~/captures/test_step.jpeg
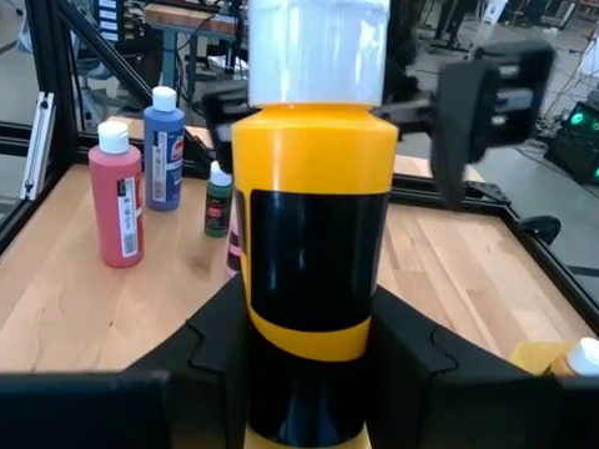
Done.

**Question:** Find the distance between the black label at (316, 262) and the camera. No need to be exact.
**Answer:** 3 inches

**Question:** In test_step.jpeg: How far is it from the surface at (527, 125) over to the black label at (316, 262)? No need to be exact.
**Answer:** 8 inches

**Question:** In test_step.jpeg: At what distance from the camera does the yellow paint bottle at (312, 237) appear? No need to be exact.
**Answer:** 3 inches

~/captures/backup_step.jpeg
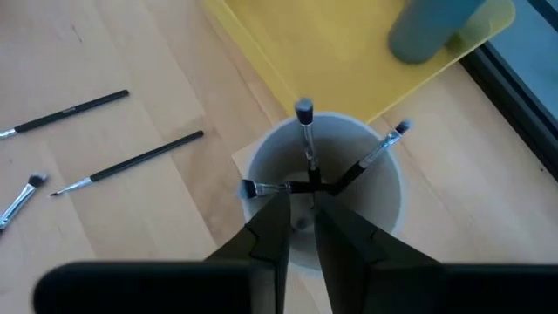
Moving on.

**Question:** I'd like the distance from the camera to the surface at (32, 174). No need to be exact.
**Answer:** 10 inches

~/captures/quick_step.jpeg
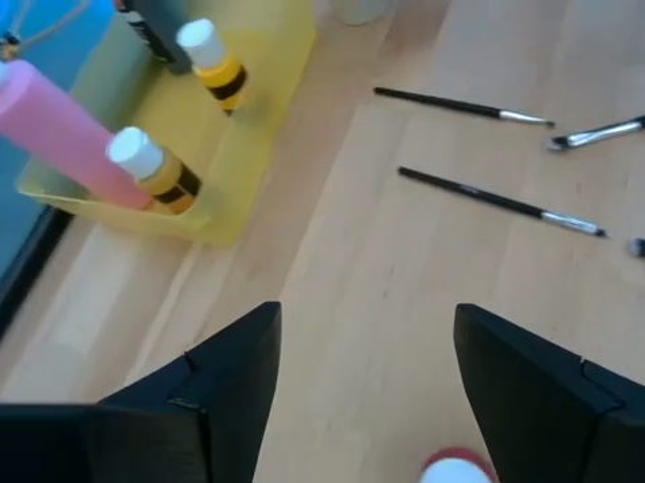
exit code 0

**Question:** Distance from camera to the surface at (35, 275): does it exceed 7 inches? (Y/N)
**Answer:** Y

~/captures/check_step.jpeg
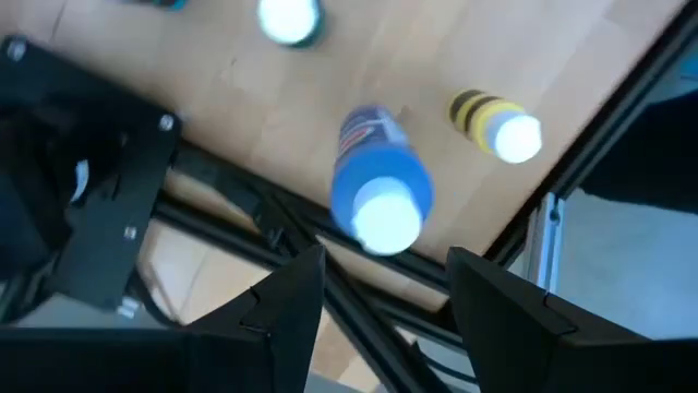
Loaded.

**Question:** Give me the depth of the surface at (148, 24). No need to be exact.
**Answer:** 10 inches

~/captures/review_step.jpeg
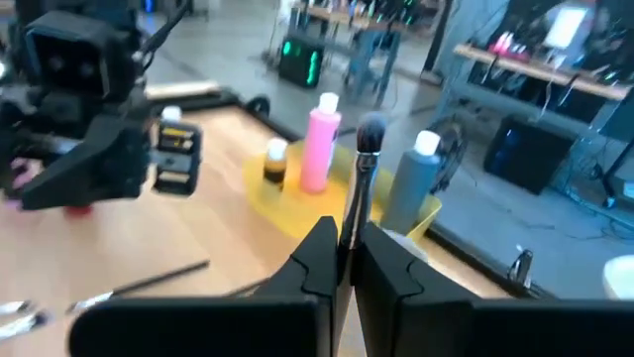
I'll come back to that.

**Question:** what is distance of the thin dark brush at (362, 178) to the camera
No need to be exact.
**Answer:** 3 inches

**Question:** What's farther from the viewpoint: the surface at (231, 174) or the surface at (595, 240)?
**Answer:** The surface at (595, 240)

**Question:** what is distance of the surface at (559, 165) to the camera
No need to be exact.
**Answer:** 93 inches

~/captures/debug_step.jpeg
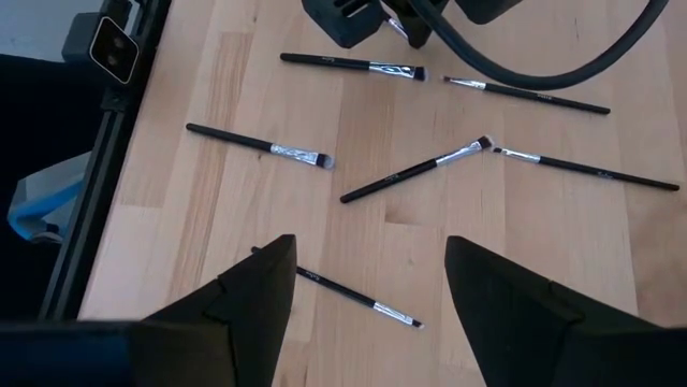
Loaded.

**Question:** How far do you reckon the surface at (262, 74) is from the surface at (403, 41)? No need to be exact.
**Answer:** 5 inches

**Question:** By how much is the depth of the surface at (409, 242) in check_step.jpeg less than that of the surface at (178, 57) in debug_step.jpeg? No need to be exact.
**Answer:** 7 inches

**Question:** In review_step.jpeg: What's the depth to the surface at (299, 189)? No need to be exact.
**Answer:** 22 inches

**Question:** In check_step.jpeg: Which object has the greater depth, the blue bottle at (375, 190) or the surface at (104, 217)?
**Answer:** The surface at (104, 217)

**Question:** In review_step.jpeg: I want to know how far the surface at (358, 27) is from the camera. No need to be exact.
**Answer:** 131 inches

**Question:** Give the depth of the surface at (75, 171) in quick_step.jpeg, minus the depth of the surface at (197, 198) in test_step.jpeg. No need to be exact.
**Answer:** -10 inches

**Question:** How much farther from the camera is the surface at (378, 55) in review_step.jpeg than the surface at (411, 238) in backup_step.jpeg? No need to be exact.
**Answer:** 133 inches

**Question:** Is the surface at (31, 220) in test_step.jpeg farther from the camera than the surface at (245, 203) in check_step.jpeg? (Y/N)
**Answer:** Y

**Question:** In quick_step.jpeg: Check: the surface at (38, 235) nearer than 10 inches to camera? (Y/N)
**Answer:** N

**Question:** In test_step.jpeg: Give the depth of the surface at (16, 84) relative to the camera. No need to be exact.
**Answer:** 104 inches

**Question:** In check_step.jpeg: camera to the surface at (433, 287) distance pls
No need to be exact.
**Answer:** 13 inches

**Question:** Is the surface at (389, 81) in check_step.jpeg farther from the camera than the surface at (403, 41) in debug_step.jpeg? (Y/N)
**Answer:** N

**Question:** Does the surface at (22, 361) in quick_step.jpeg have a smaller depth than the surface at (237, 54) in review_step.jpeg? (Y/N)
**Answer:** Y

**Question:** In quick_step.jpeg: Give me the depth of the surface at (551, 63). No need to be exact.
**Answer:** 13 inches

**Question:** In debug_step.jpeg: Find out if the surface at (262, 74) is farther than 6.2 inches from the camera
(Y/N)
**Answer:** Y

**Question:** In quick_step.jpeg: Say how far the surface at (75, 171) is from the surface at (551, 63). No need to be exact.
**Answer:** 15 inches

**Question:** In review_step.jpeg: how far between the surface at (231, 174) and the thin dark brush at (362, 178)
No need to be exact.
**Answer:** 20 inches

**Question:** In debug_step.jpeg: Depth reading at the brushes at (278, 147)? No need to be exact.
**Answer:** 12 inches

